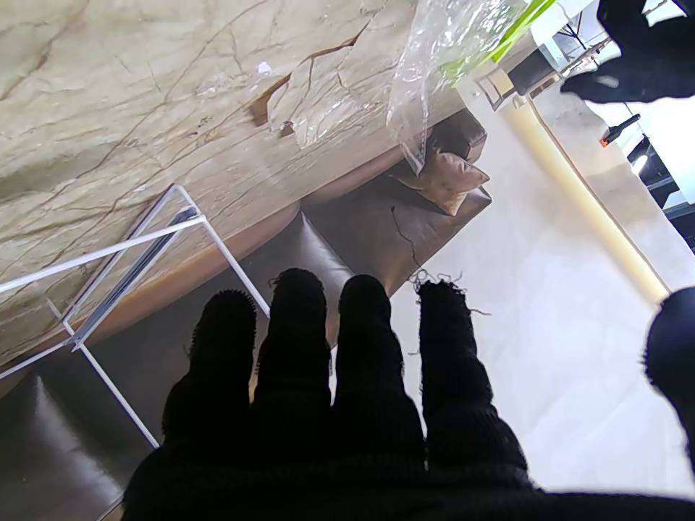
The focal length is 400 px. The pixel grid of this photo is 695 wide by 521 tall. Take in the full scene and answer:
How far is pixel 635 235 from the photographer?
0.995 meters

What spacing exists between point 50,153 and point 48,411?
0.367m

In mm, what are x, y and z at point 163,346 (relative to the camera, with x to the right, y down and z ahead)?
(-223, 105, 480)

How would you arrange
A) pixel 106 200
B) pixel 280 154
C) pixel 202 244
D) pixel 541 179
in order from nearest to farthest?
pixel 106 200 → pixel 280 154 → pixel 202 244 → pixel 541 179

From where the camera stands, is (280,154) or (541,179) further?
(541,179)

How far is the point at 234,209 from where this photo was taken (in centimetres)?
39.7

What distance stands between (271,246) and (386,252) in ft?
0.693

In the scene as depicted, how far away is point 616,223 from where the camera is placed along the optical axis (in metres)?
1.002

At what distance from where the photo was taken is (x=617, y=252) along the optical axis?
3.296 feet

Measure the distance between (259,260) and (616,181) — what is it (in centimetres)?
97.1

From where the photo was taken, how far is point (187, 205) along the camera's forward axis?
297 millimetres

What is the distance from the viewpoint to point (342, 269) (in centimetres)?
65.7

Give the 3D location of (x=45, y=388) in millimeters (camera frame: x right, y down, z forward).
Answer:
(-314, 133, 412)

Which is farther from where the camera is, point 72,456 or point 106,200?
point 72,456

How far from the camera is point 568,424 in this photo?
28.54 inches

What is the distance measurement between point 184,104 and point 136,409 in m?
0.384

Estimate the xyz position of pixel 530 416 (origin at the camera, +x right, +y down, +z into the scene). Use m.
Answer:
(0.324, 0.276, 0.694)

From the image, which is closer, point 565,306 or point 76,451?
point 76,451

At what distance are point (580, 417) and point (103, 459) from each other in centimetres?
77.8

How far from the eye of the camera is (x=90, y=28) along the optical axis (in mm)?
123

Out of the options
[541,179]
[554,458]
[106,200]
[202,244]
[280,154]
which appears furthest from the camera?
[541,179]

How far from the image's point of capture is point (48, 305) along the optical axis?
0.311 m

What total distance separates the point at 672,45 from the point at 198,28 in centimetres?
26.4
